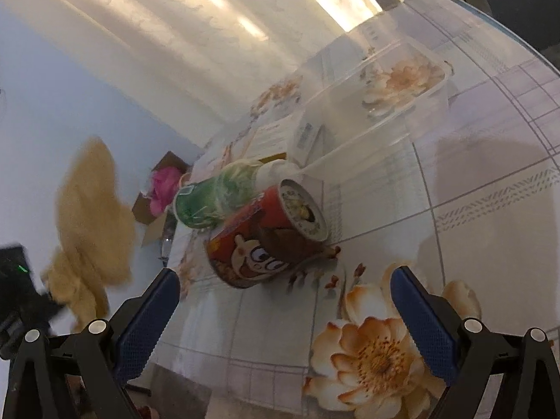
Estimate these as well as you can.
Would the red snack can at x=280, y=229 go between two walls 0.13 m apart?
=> yes
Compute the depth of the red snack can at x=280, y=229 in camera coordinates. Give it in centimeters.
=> 19.6 cm
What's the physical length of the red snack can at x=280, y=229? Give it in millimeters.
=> 107 mm
